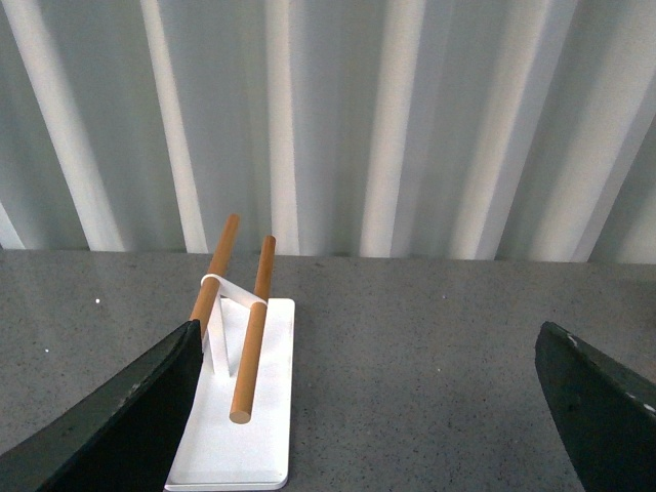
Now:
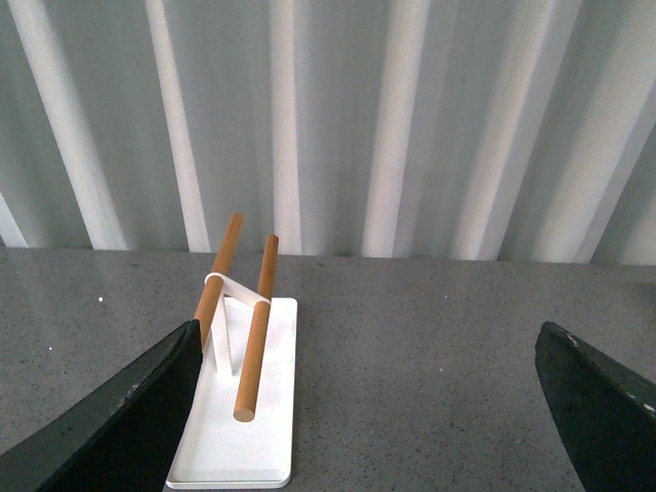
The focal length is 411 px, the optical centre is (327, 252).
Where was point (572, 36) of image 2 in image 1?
[568, 35]
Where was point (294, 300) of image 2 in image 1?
[292, 301]
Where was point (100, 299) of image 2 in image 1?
[97, 301]
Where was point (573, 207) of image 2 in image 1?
[571, 206]
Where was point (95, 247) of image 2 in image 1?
[92, 249]
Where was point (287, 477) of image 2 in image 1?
[284, 478]
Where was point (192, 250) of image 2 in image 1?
[189, 251]
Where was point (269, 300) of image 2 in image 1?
[265, 301]
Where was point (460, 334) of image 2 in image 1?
[458, 334]
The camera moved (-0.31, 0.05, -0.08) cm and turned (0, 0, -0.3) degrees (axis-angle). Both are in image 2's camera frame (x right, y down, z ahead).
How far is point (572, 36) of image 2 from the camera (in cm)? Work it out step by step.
In image 1: (568, 35)
Lens distortion: small
Corrected for the turn = (568, 35) rotated by (0, 0, 0.3) degrees = (569, 36)
Parallax in x = 569 - 572 = -3 px, too small to triangulate
Depth by eye ≈ 50.7 cm
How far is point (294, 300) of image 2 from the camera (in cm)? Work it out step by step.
In image 1: (292, 301)
Lens distortion: small
Corrected for the turn = (292, 301) rotated by (0, 0, 0.3) degrees = (292, 301)
Parallax in x = 292 - 294 = -2 px, too small to triangulate
Depth by eye ≈ 55.5 cm
